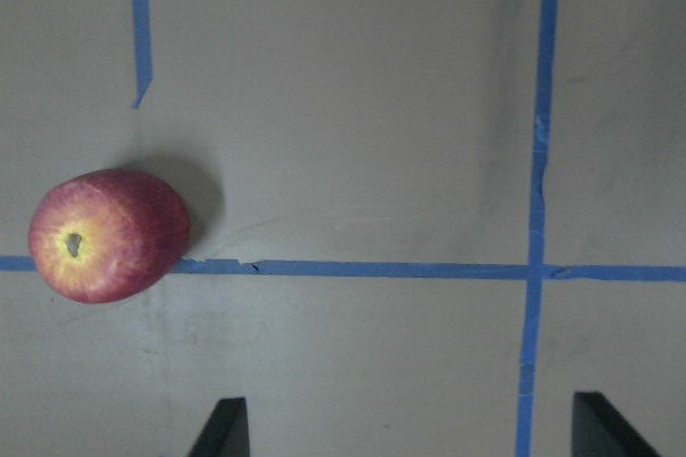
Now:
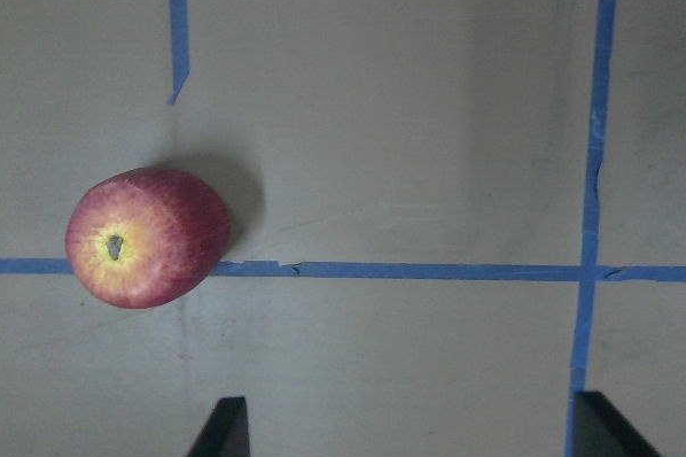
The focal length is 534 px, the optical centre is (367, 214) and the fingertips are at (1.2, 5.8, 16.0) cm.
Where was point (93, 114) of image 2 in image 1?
[61, 117]
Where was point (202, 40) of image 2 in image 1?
[164, 48]
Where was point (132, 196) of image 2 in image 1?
[89, 196]
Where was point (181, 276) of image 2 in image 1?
[136, 273]
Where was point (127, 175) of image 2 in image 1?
[89, 175]
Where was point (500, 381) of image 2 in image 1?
[453, 376]
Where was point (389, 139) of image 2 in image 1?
[343, 143]
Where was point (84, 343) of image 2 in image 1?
[53, 338]
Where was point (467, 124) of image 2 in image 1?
[417, 129]
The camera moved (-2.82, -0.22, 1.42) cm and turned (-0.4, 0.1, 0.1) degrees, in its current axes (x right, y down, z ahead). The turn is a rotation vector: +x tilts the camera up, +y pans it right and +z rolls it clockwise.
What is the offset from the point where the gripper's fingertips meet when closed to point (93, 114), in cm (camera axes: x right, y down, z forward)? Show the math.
Match in image 1: (61, 117)
Lens distortion: small
With the camera's turn undone = (61, 117) rotated by (0.4, -0.1, -0.1) degrees = (59, 114)
Shift in x = 59 − 93 = -34 px
Pixels from centre = 59 − 367 = -308 px
Depth = (focal length × move right − pixels from centre × move ahead) / shift = (534 × (-2.82) − (-308) × 1.42) / (-34) = (-1505.88 − (-437.36)) / (-34) = -1068.52 / (-34) = 31.4 cm
Right of the camera = (x − centre x) × depth / focal length = (93 − 367) × 31.4 / 534 = -16.1 cm
Down from the camera = (y − centre y) × depth / focal length = (114 − 214) × 31.4 / 534 = -5.9 cm
From the fingertips = (right, down, depth) − fingertips = (-16.1, -5.9, 31.4) − (1.2, 5.8, 16.0) = (-17.3, -11.7, 15.4) cm
Between the fingers? no
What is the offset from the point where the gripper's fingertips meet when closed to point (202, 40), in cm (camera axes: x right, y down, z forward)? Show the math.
Match in image 1: (164, 48)
Lens distortion: small
With the camera's turn undone = (164, 48) rotated by (0.4, -0.1, -0.1) degrees = (162, 44)
Shift in x = 162 − 202 = -40 px
Pixels from centre = 162 − 367 = -205 px
Depth = (focal length × move right − pixels from centre × move ahead) / shift = (534 × (-2.82) − (-205) × 1.42) / (-40) = (-1505.88 − (-291.1)) / (-40) = -1214.78 / (-40) = 30.4 cm
Right of the camera = (x − centre x) × depth / focal length = (202 − 367) × 30.4 / 534 = -9.4 cm
Down from the camera = (y − centre y) × depth / focal length = (40 − 214) × 30.4 / 534 = -9.9 cm
From the fingertips = (right, down, depth) − fingertips = (-9.4, -9.9, 30.4) − (1.2, 5.8, 16.0) = (-10.6, -15.7, 14.4) cm
Between the fingers? no
